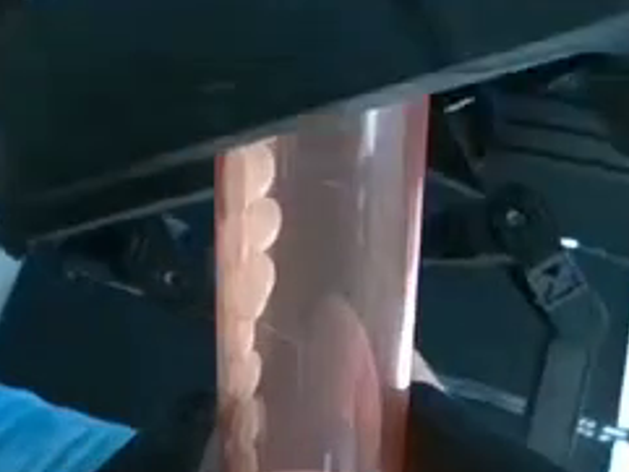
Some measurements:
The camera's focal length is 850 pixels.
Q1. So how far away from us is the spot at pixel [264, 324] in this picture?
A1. 0.093 meters

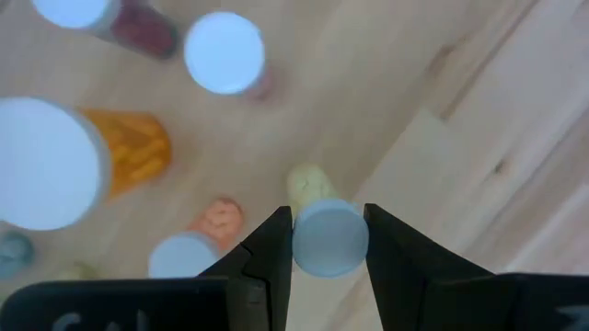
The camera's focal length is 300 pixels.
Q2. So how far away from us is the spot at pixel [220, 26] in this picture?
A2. 0.095 meters

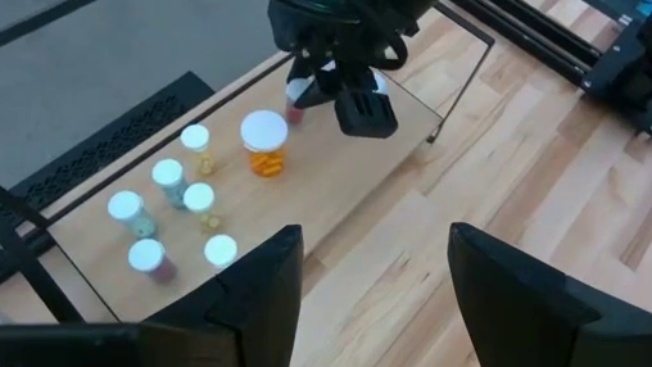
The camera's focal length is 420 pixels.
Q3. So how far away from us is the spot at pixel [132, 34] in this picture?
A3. 1.656 meters

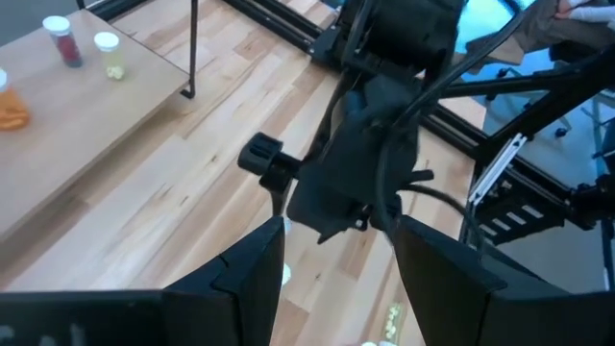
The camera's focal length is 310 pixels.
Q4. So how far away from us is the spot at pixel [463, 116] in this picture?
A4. 0.719 meters

